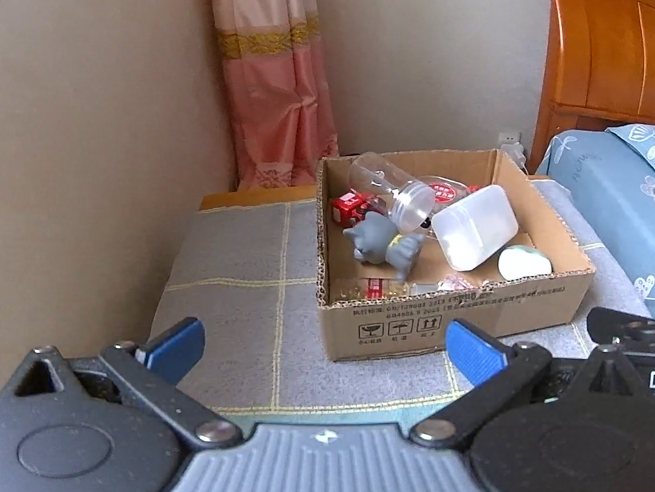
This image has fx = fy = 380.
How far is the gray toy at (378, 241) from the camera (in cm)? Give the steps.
Actual span ~ 7.1 cm
Edges: (351, 227), (415, 260)
Span in the image = sqrt((415 - 351)**2 + (260 - 227)**2) = 72 px
Depth = focal length * actual span / span in the image = 380 * 7.1 / 72 = 37.5 cm
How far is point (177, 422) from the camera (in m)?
0.061
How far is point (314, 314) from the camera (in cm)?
36.0
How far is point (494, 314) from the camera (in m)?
0.286
